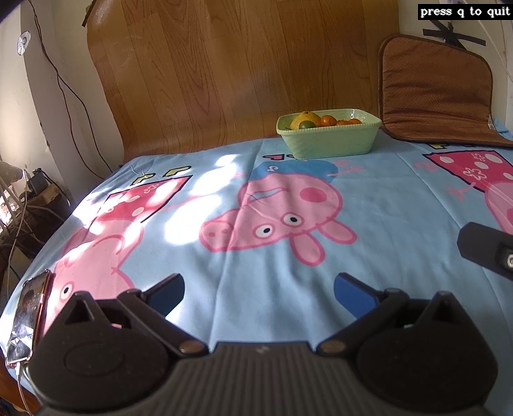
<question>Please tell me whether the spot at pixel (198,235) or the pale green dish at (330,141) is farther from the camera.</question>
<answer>the pale green dish at (330,141)</answer>
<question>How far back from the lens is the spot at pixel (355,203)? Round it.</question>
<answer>around 10 inches</answer>
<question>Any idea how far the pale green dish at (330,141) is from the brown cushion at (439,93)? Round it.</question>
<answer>around 15 inches</answer>
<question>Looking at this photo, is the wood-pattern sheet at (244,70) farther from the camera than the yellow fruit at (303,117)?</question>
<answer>yes</answer>
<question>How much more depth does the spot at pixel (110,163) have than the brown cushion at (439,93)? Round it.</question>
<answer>around 9 inches</answer>
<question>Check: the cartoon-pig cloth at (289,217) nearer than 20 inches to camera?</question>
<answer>yes</answer>
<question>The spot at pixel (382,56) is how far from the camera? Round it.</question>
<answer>around 15 inches</answer>
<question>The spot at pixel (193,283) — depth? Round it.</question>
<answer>around 8 inches</answer>
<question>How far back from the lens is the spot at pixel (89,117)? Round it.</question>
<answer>around 21 inches</answer>
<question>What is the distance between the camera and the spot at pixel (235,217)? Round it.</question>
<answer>around 11 inches</answer>
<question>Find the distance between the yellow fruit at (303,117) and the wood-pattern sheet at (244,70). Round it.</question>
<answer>around 8 inches</answer>
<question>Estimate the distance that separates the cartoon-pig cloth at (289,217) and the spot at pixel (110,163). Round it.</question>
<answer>around 26 inches</answer>
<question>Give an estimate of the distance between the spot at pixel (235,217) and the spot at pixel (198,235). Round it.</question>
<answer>around 2 inches</answer>
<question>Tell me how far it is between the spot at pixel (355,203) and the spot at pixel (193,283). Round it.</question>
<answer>around 7 inches</answer>
